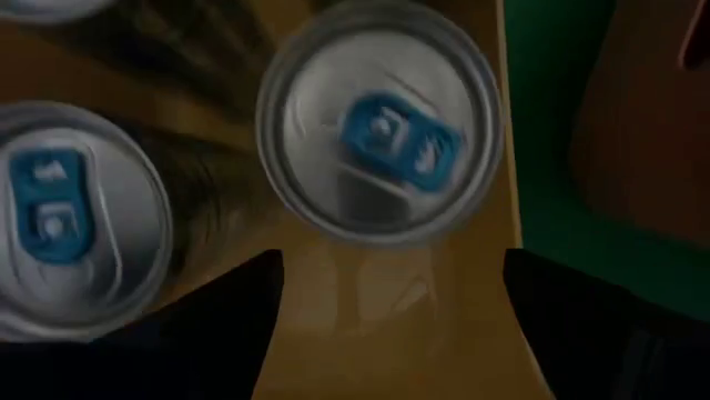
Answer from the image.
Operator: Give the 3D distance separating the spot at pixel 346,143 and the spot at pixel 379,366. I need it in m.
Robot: ~0.181 metres
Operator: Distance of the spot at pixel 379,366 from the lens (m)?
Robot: ~0.219 metres
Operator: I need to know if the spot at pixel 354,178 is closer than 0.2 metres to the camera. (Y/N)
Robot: Y
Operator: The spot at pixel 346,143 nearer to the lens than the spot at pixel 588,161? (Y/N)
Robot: Y
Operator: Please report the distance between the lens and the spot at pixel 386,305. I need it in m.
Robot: ~0.217 metres
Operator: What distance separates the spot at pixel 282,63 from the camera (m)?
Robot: ~0.077 metres
